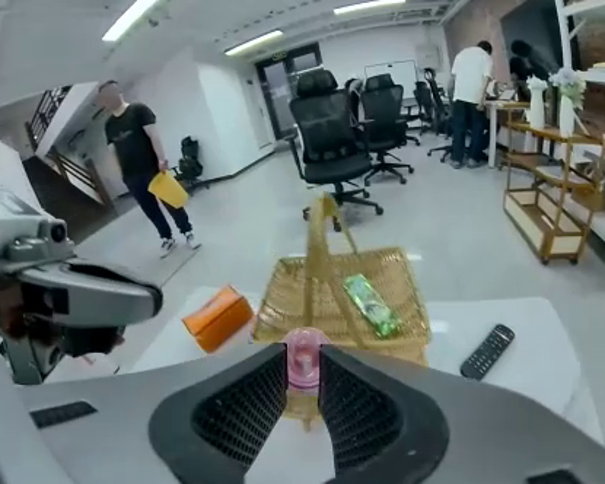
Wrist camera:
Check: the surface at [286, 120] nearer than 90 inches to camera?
No
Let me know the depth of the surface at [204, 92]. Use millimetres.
It's about 3443 millimetres away.
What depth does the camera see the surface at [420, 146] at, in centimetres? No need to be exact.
The depth is 321 centimetres.
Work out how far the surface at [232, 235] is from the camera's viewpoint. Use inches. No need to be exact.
80 inches from the camera.
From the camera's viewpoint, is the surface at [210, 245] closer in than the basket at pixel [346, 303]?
No
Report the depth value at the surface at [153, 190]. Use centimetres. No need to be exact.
It's 159 centimetres away.
